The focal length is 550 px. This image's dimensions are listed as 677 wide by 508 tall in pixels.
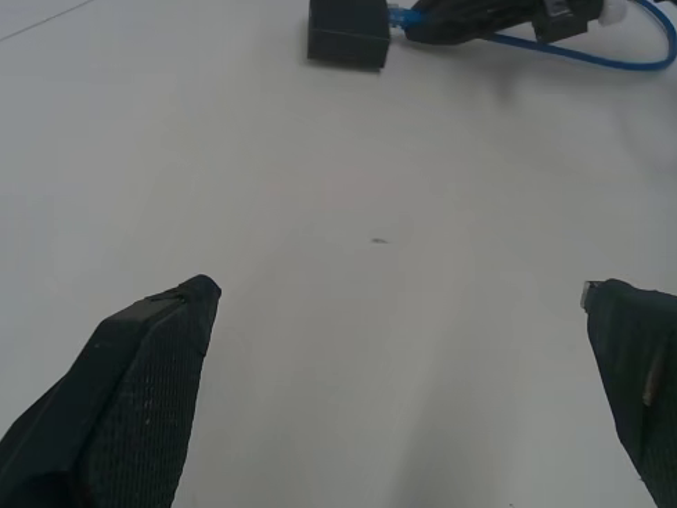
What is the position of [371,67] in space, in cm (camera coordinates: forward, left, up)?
(30.5, -1.9, 10.5)

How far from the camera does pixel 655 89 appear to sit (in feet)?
1.122

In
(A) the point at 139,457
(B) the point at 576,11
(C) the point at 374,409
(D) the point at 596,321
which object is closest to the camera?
(A) the point at 139,457

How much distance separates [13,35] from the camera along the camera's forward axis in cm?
29.1

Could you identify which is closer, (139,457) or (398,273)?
(139,457)

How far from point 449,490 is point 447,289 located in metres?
0.076

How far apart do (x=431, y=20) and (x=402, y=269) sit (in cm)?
17.0

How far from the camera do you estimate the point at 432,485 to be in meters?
0.164

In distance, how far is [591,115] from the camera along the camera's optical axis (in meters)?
0.312

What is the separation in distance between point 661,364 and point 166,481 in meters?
0.070

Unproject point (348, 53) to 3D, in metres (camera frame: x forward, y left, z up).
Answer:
(0.299, -0.005, 0.111)

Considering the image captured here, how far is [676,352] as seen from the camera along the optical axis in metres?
0.070

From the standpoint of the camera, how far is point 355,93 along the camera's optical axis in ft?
0.951

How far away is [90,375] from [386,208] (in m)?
0.180

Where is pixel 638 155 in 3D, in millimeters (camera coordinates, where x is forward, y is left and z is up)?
(295, -166, 54)

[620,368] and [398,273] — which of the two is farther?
[398,273]

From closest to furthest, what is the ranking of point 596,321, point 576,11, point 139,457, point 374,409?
point 139,457 → point 596,321 → point 374,409 → point 576,11

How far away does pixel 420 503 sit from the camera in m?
0.160

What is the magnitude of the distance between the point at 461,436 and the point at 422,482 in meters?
0.021

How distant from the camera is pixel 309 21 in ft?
0.983

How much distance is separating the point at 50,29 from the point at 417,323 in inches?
9.99

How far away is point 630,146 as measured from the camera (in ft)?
0.982

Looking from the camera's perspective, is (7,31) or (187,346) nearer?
(187,346)
